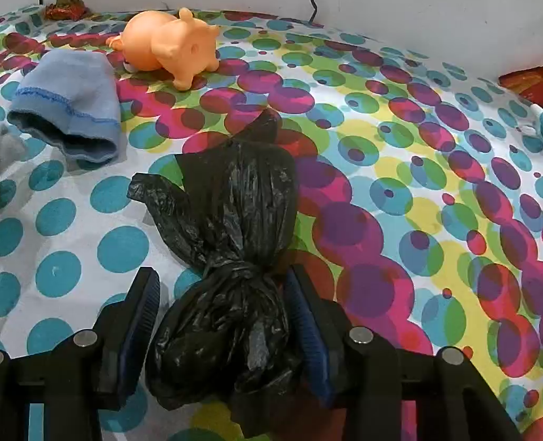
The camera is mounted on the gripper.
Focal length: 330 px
deeper of the spot at (96, 164) and the spot at (228, 338): spot at (96, 164)
larger camera distance the spot at (370, 364) or the spot at (369, 72): spot at (369, 72)
estimated 3D distance, the spot at (96, 164) to the spot at (370, 364) (inches): 6.5
